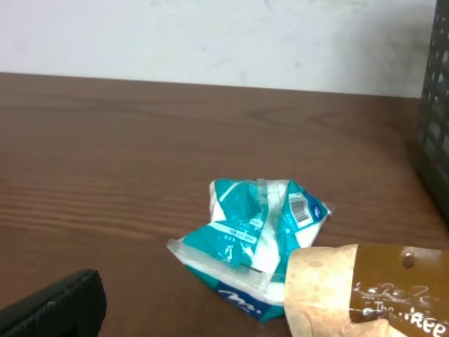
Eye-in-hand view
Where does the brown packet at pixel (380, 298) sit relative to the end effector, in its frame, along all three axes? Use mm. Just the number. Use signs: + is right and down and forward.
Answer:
67, 104, 97
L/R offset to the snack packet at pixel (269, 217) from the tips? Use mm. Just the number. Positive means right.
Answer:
-4
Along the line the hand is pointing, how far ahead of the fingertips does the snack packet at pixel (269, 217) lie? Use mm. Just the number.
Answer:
155
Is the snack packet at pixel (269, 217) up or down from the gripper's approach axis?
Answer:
down
